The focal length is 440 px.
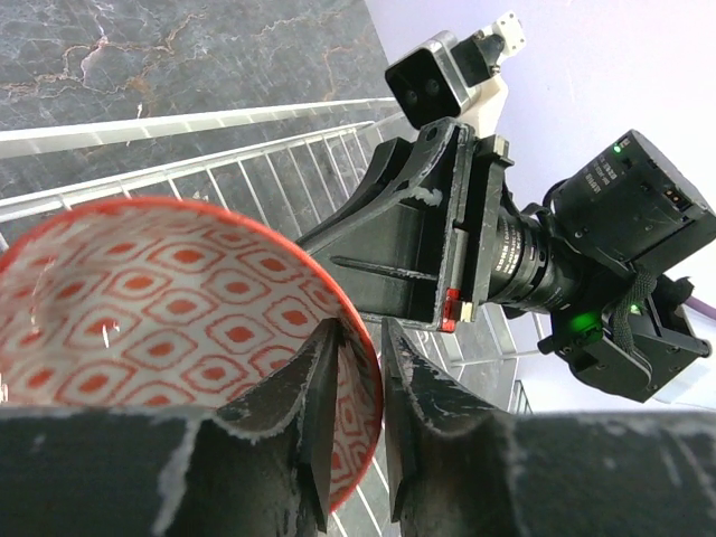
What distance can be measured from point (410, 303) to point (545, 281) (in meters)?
0.097

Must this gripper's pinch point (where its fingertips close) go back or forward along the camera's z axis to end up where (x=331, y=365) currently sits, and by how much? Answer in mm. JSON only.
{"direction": "back", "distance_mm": 40}

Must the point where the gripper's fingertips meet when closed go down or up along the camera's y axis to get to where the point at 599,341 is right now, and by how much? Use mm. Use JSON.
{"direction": "down", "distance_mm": 24}

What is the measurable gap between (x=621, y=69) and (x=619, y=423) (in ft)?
2.313

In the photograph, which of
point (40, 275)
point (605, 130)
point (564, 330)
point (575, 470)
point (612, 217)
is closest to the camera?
point (575, 470)

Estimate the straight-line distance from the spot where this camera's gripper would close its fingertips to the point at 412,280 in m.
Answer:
0.058

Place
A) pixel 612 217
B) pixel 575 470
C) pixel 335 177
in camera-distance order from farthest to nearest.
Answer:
pixel 335 177, pixel 612 217, pixel 575 470

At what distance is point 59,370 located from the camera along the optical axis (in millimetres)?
144

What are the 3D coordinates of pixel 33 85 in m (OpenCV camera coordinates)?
(-0.163, -0.089, 0.212)

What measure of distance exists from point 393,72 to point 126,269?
0.178 meters

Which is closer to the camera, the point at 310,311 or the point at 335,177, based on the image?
the point at 310,311

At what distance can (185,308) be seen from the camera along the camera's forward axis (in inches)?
6.26

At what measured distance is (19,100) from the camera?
0.205 meters

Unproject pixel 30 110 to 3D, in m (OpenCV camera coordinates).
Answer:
(-0.161, -0.076, 0.208)

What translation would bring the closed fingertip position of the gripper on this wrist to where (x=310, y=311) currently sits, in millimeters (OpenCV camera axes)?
(-17, -4, 7)

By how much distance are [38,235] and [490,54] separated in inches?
8.54

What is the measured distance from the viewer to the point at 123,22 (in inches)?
10.49

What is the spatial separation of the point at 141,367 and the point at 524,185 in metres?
0.646

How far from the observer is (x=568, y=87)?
618 mm

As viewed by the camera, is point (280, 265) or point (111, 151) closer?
point (280, 265)

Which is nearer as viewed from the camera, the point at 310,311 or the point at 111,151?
the point at 310,311

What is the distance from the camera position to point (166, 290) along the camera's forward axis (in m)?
0.156

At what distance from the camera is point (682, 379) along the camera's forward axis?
275 mm

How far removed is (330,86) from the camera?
1.569ft

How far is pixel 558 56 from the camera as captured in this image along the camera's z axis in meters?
0.610

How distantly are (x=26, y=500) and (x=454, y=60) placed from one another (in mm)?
246

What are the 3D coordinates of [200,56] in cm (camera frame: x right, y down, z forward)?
(-12.0, -15.5, 31.7)
